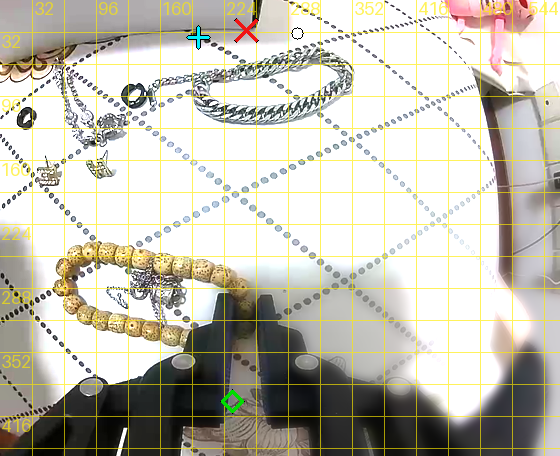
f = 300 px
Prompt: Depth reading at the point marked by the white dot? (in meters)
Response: Looking through the camera, the point marked by the white dot is about 0.138 m away.

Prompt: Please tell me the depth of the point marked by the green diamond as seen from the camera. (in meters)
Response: Seen from the camera, the point marked by the green diamond lies at a depth of 0.117 m.

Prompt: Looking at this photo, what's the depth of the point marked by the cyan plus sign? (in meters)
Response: The range from the camera to the point marked by the cyan plus sign is 0.131 m.

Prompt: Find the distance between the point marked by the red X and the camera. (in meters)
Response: The depth of the point marked by the red X is 0.134 m.

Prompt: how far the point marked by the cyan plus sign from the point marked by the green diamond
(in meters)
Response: Straight-line distance, the point marked by the cyan plus sign to the point marked by the green diamond: 0.181 m.

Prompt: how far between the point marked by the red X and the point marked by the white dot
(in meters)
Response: The straight-line distance between the point marked by the red X and the point marked by the white dot is 0.028 m.

